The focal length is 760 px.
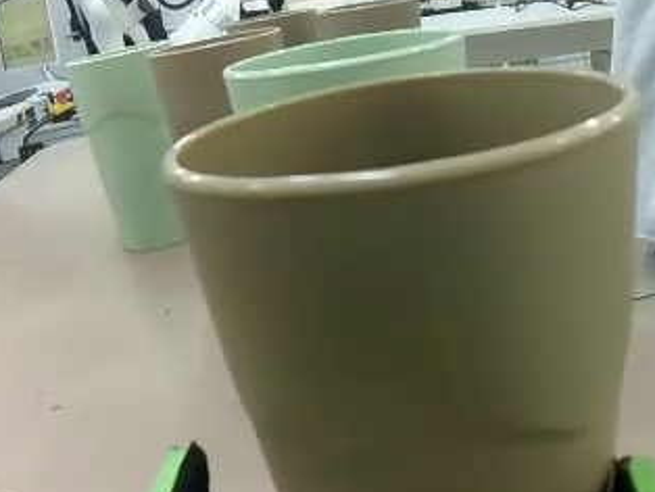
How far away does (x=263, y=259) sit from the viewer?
0.288ft

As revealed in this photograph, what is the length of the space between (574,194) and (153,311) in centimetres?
42.5

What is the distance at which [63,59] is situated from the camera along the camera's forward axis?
3.202m

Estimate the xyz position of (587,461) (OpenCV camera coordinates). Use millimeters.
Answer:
(39, 33, 106)

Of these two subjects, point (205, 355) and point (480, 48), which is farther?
point (480, 48)

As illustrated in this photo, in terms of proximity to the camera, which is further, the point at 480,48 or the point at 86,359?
the point at 480,48

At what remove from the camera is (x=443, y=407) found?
9.3 centimetres

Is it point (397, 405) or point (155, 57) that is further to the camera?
point (155, 57)

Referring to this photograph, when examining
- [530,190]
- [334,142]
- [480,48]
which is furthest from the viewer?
[480,48]

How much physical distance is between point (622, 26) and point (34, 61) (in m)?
3.149

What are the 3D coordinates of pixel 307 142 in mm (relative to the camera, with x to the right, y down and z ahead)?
(-4, -19, 136)

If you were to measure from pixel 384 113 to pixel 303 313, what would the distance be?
6.1cm

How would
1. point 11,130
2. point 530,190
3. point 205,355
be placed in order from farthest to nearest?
point 11,130 > point 205,355 > point 530,190

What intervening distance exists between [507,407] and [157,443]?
0.886 feet

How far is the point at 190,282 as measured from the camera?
0.519 meters

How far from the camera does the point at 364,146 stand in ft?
0.458

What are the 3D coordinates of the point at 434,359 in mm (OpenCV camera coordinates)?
(13, 14, 88)

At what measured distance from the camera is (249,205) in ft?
0.276

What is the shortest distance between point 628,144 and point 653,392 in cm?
24.6

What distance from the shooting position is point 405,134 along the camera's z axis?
140mm

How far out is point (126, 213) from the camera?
589 millimetres

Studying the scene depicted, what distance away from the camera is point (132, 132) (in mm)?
558

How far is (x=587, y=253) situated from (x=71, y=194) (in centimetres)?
82.6
